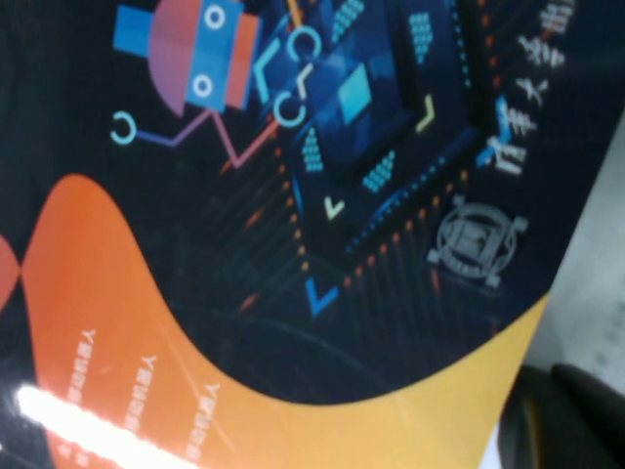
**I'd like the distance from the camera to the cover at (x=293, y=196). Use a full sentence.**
The range from the camera to the cover at (x=293, y=196) is 4 inches.

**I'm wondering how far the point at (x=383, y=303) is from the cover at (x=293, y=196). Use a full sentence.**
Measured point to point, the cover at (x=293, y=196) and the point at (x=383, y=303) are 1 inch apart.

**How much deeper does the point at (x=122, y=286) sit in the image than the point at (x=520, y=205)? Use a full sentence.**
The point at (x=122, y=286) sits deeper in the scene than the point at (x=520, y=205), by 1 inch.

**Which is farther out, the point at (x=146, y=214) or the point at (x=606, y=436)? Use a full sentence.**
Of the pair the point at (x=146, y=214) and the point at (x=606, y=436), the one farther out is the point at (x=146, y=214).

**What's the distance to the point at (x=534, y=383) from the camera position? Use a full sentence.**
The z-distance from the camera to the point at (x=534, y=383) is 4 inches.

